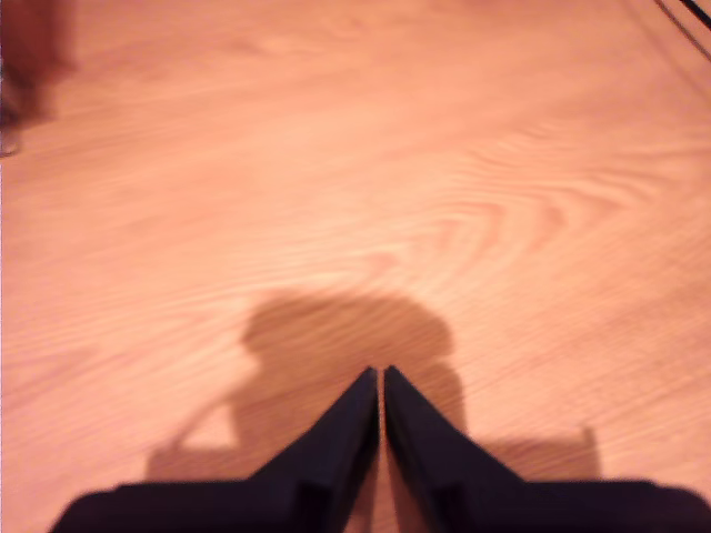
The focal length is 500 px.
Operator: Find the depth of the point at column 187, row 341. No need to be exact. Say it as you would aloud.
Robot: Twenty-four centimetres.
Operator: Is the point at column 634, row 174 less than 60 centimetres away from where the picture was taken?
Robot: Yep.
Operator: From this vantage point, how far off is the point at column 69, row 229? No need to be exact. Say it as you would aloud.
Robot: Twenty-seven centimetres.
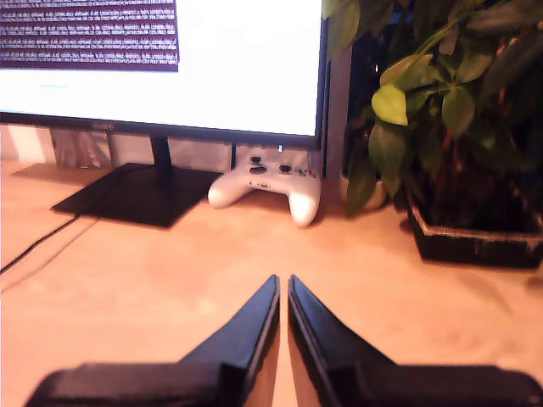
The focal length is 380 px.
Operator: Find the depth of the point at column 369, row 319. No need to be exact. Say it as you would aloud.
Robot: Thirty-four centimetres.
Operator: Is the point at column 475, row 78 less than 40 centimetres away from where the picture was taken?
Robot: Yep.
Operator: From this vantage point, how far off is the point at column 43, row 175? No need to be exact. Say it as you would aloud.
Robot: Sixty-four centimetres.
